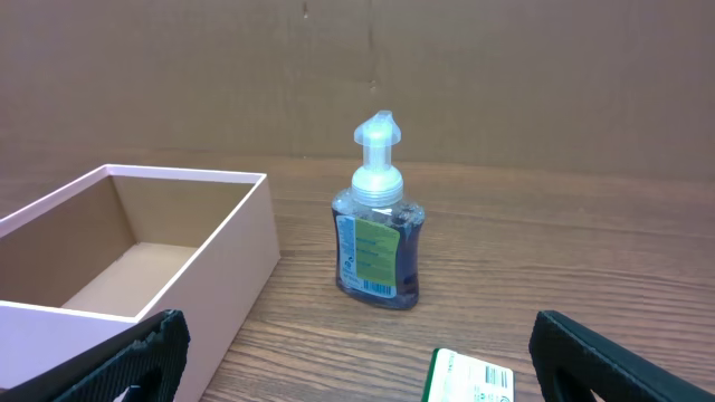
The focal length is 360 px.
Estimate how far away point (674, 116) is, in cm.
51.0
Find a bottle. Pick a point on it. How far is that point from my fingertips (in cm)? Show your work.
Where the fingertips would meet: pixel (353, 332), depth ≈ 9.5 cm
Bottle: pixel (378, 218), depth ≈ 29.3 cm
Ahead = object depth - fingertip depth = 29.3 - 9.5 = 19.8 cm
Right of the fingertips ≈ 2.0 cm
Down from the fingertips ≈ -2.0 cm
Straight-line distance = √(ahead² + right² + down²) = √(19.8² + 2.0² + (-2.0)²) = 20.0 cm
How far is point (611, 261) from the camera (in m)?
0.385
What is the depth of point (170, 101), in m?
0.652
